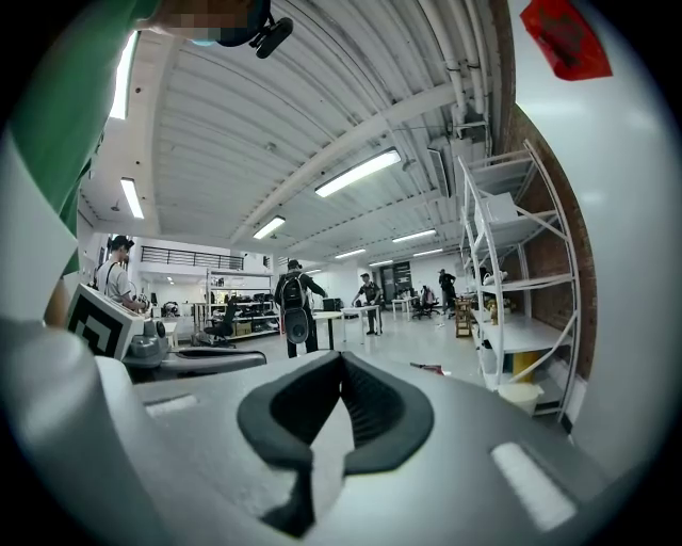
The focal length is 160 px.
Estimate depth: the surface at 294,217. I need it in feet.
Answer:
11.3
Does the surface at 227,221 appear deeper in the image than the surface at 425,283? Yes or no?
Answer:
no
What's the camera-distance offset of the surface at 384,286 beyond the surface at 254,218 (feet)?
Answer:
9.4
